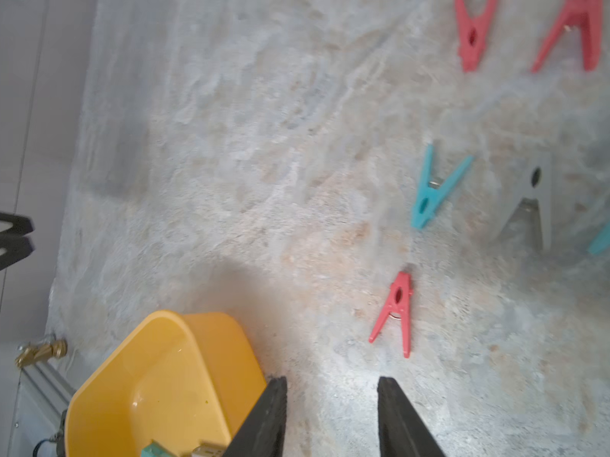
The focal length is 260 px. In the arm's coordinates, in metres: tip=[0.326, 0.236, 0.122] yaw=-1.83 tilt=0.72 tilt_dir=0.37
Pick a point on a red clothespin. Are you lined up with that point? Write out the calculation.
Red clothespin: pixel (580, 15)
Where the gripper would land if lowered straight down: (401, 326)
Offset right in the picture ≈ 0.109 m
Offset up in the picture ≈ 0.178 m
Picture right, in the arm's axes = (cos(yaw), sin(yaw)) = (cos(-1.83), sin(-1.83)) = (-0.256, -0.967)
Picture up, in the arm's axes = (-sin(yaw), cos(yaw)) = (0.967, -0.256)
Move = offset right × picture right + offset up × picture up = 0.109 × (-0.256, -0.967) + 0.178 × (0.967, -0.256) = (0.144, -0.151) m
Goal = tip + move = (0.326, 0.236) + (0.144, -0.151) = (0.470, 0.085) m
Distance to move = √(0.144² + (-0.151)²) = 0.209 m
Lined up (within 0.02 m)? 0.209 ≥ 0.02, so no
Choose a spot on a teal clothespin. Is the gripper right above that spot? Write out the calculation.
Teal clothespin: pixel (430, 195)
Where the gripper would land if lowered straight down: (401, 326)
Offset right in the picture ≈ 0.025 m
Offset up in the picture ≈ 0.088 m
Picture right, in the arm's axes = (cos(yaw), sin(yaw)) = (cos(-1.83), sin(-1.83)) = (-0.256, -0.967)
Picture up, in the arm's axes = (-sin(yaw), cos(yaw)) = (0.967, -0.256)
Move = offset right × picture right + offset up × picture up = 0.025 × (-0.256, -0.967) + 0.088 × (0.967, -0.256) = (0.079, -0.047) m
Goal = tip + move = (0.326, 0.236) + (0.079, -0.047) = (0.405, 0.189) m
Distance to move = √(0.079² + (-0.047)²) = 0.092 m
Lined up (within 0.02 m)? 0.092 ≥ 0.02, so no
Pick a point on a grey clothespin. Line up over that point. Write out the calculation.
Grey clothespin: pixel (531, 192)
Where the gripper would land if lowered straight down: (401, 326)
Offset right in the picture ≈ 0.082 m
Offset up in the picture ≈ 0.084 m
Picture right, in the arm's axes = (cos(yaw), sin(yaw)) = (cos(-1.83), sin(-1.83)) = (-0.256, -0.967)
Picture up, in the arm's axes = (-sin(yaw), cos(yaw)) = (0.967, -0.256)
Move = offset right × picture right + offset up × picture up = 0.082 × (-0.256, -0.967) + 0.084 × (0.967, -0.256) = (0.060, -0.101) m
Goal = tip + move = (0.326, 0.236) + (0.060, -0.101) = (0.386, 0.135) m
Distance to move = √(0.060² + (-0.101)²) = 0.117 m
Lined up before moving (within 0.02 m)? 0.117 ≥ 0.02, so no
